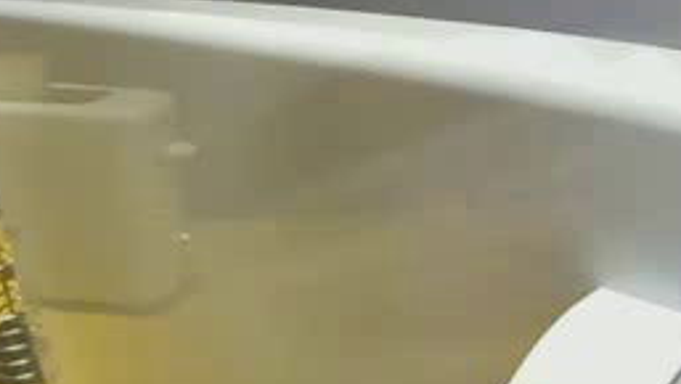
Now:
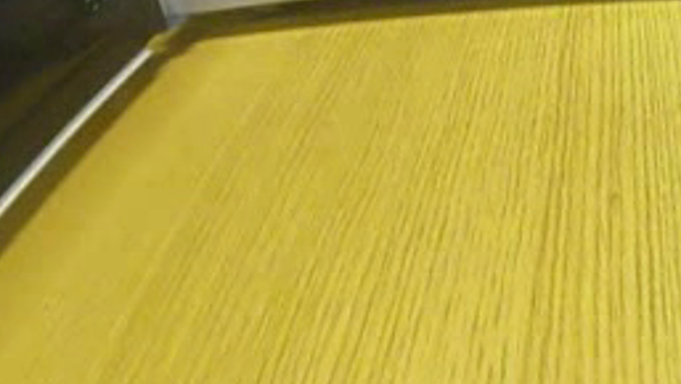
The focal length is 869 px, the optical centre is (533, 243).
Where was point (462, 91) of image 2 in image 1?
out of view
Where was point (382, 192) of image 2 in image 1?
out of view
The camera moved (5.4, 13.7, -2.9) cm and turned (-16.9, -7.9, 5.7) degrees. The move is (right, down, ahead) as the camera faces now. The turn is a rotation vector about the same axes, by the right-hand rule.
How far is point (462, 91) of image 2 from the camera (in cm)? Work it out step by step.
In image 1: out of view, so can't triangulate
Estimated depth ~ 35.4 cm
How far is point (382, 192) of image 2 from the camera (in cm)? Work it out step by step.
In image 1: out of view, so can't triangulate
Estimated depth ~ 29.8 cm
